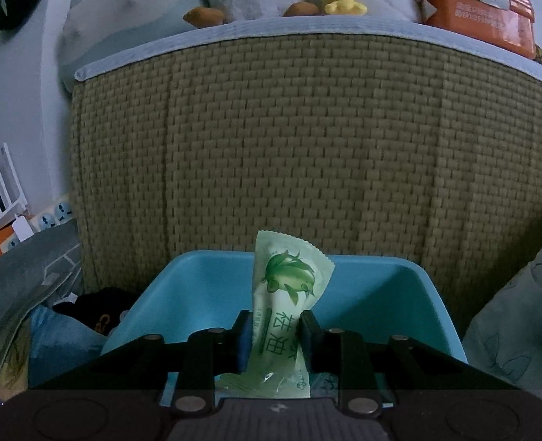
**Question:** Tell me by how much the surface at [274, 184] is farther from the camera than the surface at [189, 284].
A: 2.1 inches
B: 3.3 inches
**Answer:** A

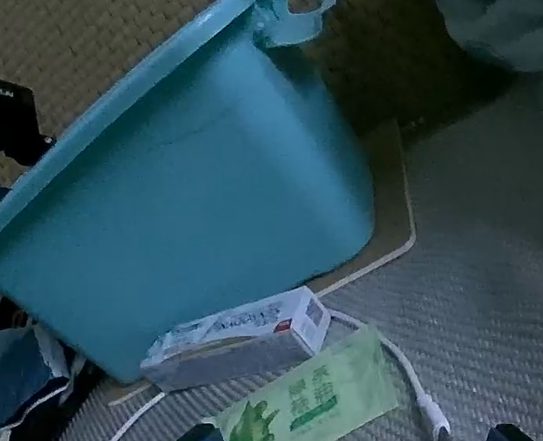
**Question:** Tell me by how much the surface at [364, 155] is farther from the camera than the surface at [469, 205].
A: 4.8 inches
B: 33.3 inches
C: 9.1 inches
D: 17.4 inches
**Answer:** A

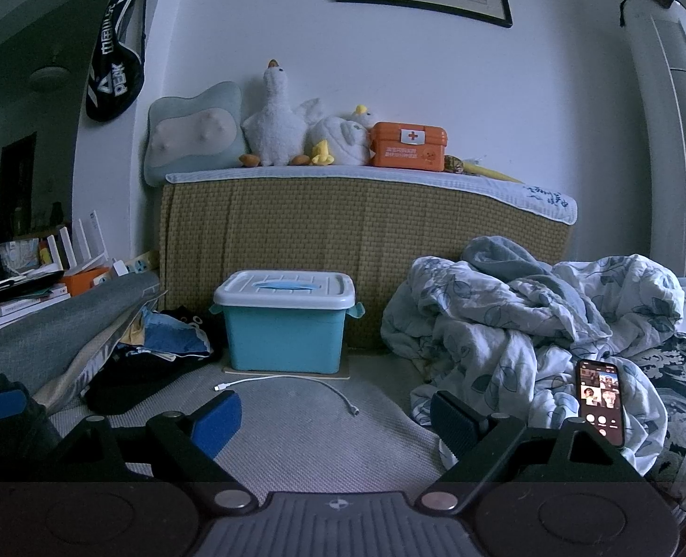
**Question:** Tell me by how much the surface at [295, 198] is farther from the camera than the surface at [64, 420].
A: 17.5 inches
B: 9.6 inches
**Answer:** A

